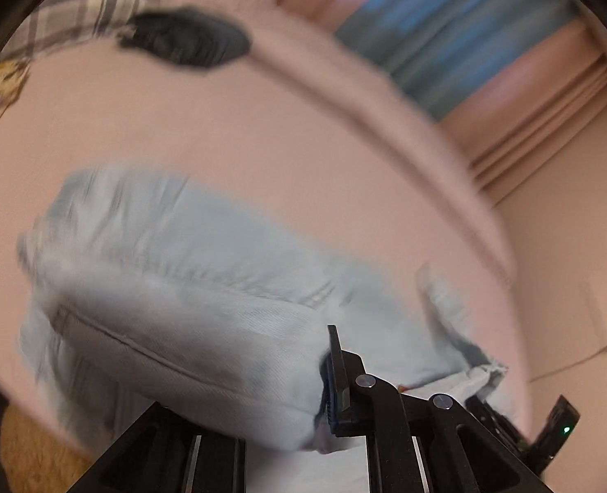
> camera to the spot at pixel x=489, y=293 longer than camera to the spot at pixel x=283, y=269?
yes
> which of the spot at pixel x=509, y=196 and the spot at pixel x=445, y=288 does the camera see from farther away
spot at pixel x=509, y=196
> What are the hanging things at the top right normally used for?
They are curtains, normally used to cover a window and block light or give privacy.
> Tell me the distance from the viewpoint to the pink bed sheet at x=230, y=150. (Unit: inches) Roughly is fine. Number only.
11
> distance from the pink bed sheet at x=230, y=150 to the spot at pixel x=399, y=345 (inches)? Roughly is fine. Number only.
11
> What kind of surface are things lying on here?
A bed with a pink cover
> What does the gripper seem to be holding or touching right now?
It is touching a piece of light blue fabric that looks like a garment.
